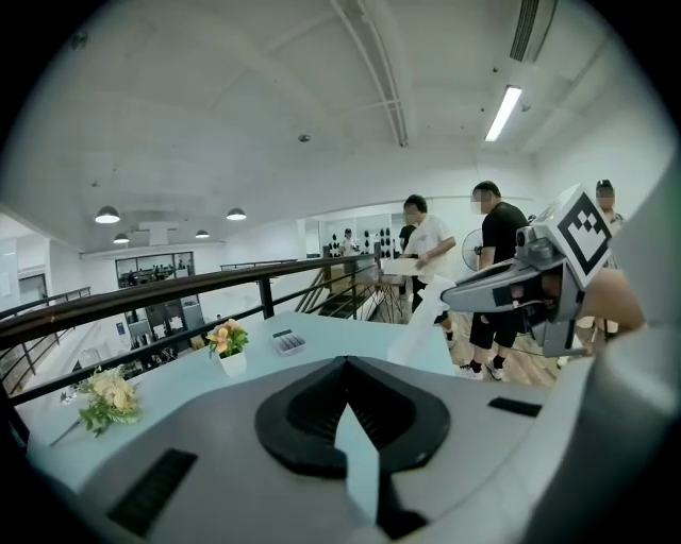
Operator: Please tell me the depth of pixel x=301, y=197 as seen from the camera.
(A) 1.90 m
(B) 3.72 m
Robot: (B) 3.72 m
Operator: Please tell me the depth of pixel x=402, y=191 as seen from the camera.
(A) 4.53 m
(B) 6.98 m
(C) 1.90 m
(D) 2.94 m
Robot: (D) 2.94 m
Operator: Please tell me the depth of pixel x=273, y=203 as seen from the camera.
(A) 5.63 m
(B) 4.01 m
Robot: (B) 4.01 m
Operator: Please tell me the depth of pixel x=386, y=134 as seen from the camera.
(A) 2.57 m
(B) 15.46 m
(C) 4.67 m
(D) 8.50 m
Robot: (A) 2.57 m
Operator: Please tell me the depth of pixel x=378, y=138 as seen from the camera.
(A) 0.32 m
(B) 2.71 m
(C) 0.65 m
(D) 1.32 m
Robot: (B) 2.71 m
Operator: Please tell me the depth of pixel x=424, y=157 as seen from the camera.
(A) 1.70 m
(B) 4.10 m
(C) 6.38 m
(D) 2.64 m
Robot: (D) 2.64 m
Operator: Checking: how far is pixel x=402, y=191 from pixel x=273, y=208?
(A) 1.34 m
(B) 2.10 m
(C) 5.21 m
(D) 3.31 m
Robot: (D) 3.31 m
